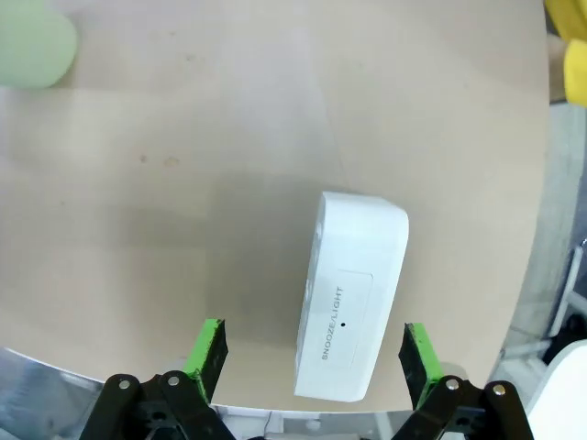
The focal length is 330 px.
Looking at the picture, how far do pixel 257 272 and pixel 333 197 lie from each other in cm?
9.0

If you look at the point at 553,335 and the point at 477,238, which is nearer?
the point at 477,238

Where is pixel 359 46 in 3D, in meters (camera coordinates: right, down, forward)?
(0.047, -0.131, 0.214)

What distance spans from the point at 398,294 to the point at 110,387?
225mm

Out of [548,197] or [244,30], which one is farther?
[548,197]

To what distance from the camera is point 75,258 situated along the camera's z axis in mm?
245

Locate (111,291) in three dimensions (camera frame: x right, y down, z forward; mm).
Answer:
(-157, 56, 252)

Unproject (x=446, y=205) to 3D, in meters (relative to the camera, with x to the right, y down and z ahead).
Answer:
(0.119, -0.016, 0.242)

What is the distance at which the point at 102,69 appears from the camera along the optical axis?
211 mm

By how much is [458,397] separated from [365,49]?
223 mm

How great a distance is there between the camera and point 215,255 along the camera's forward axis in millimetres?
246

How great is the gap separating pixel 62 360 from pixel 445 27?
47.5cm

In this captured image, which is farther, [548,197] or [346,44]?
[548,197]

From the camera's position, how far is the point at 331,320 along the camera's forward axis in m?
0.185

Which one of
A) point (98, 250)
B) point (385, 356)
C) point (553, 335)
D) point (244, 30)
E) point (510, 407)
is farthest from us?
point (553, 335)

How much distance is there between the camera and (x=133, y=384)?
8.7 cm

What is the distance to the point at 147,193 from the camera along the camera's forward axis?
0.770ft

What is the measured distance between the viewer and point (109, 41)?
20.6 cm

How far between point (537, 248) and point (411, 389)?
1449 millimetres

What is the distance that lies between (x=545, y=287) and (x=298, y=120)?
1.560 metres

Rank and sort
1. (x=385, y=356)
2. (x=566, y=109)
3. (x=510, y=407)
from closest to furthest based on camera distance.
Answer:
1. (x=510, y=407)
2. (x=385, y=356)
3. (x=566, y=109)

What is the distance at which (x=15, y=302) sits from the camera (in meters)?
0.255

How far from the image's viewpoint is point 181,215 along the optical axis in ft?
0.784
